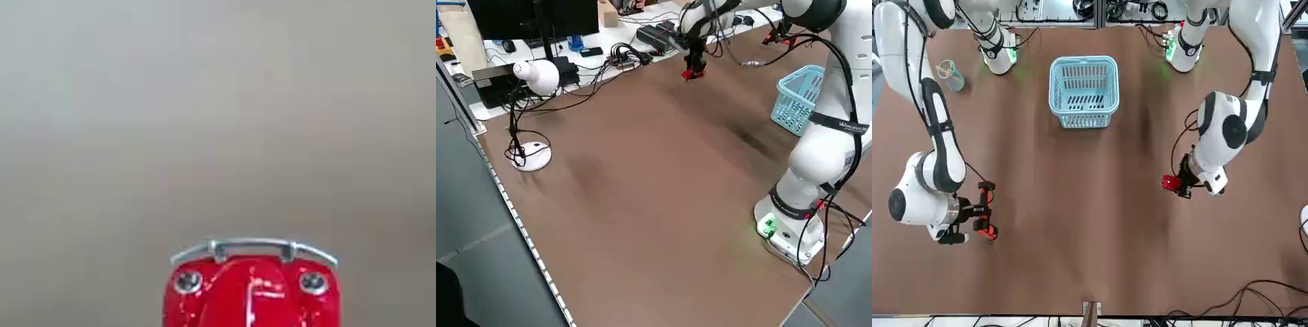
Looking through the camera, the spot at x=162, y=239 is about 12.5 in away.
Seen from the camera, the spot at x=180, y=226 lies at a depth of 12.4 in.
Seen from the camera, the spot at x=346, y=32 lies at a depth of 11.6 in.
